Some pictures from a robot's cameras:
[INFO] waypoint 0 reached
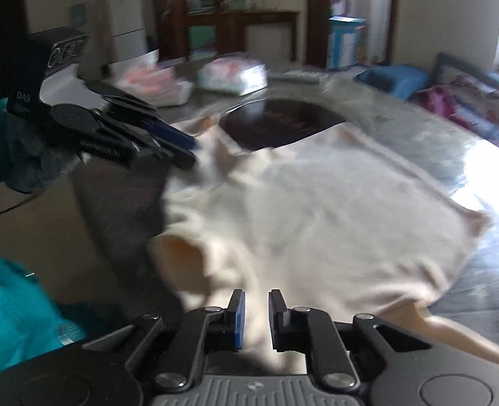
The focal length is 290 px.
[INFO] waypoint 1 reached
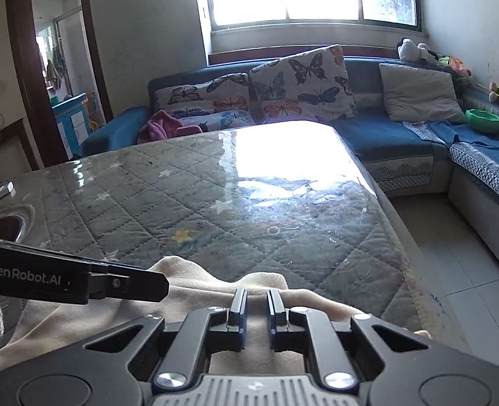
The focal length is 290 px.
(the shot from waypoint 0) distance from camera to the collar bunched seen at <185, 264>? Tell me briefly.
9.3 inches from the camera.
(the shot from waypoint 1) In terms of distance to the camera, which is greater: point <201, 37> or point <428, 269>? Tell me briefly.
Point <201, 37>, by depth.
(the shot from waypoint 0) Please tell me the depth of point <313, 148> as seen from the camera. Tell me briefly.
Around 16.0 inches.
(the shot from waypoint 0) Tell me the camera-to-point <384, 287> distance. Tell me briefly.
8.7 inches.
